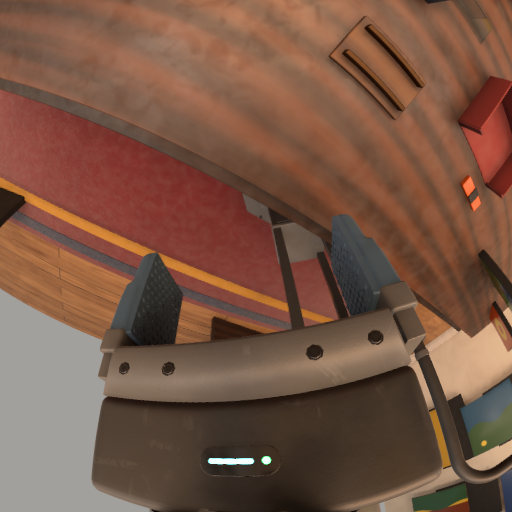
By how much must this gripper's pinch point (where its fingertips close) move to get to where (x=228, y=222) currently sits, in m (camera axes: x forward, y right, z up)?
(1.091, -0.140, 0.178)

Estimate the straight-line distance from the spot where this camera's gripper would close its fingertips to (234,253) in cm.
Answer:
123.8

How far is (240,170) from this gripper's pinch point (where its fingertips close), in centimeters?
19.0

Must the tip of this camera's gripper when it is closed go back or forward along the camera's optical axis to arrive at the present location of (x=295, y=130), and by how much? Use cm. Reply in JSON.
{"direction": "forward", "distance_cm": 12.2}

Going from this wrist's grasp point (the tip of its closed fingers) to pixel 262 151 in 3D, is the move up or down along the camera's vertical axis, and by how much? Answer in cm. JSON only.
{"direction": "up", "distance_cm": 13.0}

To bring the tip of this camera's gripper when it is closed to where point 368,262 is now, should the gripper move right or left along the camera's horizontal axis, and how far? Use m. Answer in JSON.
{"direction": "right", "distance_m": 0.049}

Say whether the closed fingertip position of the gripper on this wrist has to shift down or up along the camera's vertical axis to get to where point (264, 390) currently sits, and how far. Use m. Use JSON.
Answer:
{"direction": "down", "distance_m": 0.032}

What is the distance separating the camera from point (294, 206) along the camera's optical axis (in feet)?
1.063

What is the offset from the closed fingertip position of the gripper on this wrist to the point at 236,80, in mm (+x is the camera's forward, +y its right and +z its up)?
(79, -17, 196)

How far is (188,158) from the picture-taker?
0.343 meters

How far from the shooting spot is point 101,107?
0.206 metres

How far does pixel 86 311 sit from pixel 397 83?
241.9cm

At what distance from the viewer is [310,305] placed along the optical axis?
1750mm

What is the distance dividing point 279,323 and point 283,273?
4.577 ft

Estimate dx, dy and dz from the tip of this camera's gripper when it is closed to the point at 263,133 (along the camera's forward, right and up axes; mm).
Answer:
(123, 13, 148)

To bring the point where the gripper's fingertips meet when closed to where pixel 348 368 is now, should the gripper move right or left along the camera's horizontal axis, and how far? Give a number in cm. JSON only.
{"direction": "right", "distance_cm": 2.8}

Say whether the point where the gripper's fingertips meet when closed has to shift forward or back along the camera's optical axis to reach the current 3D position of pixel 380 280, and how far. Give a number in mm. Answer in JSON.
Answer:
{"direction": "back", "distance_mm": 53}

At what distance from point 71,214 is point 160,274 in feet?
4.675

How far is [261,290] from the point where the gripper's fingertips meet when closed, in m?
1.481

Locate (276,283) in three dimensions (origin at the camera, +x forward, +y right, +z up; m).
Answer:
(1.556, 0.136, -0.183)
